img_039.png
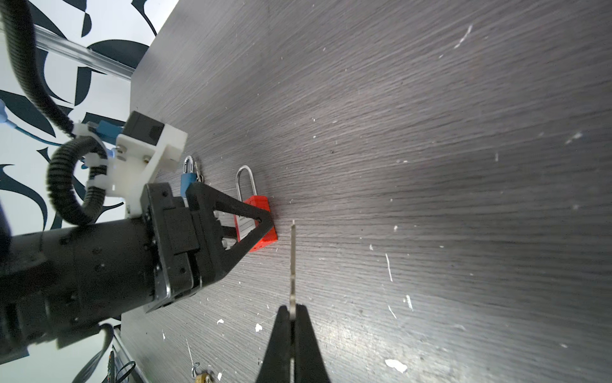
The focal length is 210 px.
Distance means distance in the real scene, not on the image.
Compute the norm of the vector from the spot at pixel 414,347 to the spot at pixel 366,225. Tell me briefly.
Estimated: 74 millimeters.
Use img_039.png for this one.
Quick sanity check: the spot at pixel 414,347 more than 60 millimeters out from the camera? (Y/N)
Y
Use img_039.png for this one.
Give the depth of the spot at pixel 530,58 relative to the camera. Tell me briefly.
Roughly 107 millimeters from the viewpoint.
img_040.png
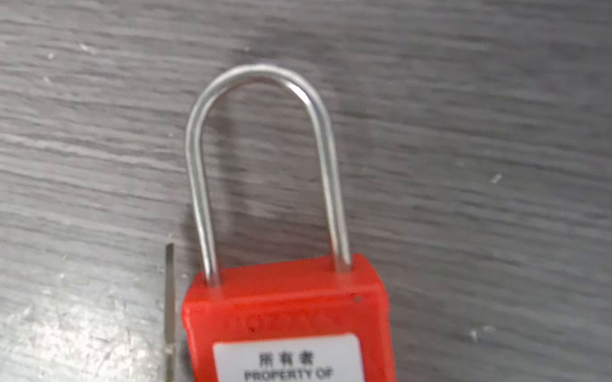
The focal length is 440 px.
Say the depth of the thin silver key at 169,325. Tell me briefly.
96 millimeters or so.
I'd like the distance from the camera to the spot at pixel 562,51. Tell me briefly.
Maybe 103 millimeters.
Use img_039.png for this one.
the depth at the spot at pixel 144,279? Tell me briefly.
Estimated at 133 millimeters.
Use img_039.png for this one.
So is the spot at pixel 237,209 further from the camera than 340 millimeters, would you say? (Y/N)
N
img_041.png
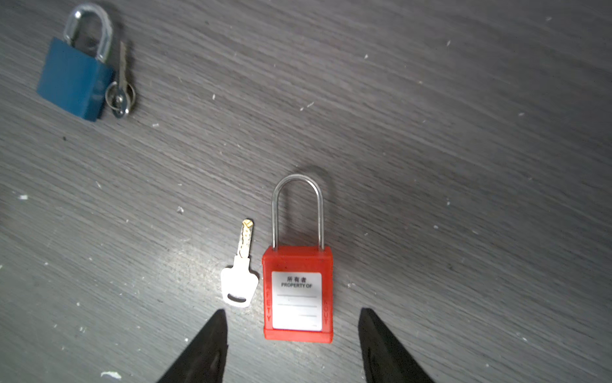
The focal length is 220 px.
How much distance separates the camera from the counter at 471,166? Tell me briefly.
Somewhere near 130 millimeters.
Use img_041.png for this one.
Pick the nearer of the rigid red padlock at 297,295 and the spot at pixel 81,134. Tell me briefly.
It's the rigid red padlock at 297,295.
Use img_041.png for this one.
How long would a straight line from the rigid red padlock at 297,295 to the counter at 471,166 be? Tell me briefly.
Around 119 millimeters.
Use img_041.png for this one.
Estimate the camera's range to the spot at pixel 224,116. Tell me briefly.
137 millimeters or so.
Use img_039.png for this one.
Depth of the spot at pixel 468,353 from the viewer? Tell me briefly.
I'd say 115 millimeters.
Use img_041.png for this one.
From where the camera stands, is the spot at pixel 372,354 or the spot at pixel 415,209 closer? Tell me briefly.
The spot at pixel 372,354 is the nearer one.
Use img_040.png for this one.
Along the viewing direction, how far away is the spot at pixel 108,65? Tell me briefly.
The camera is 95 millimeters from the spot at pixel 108,65.
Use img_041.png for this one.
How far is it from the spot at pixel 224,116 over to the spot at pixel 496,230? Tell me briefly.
My estimate is 173 millimeters.
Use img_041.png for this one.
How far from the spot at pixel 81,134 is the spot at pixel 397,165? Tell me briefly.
That's roughly 208 millimeters.
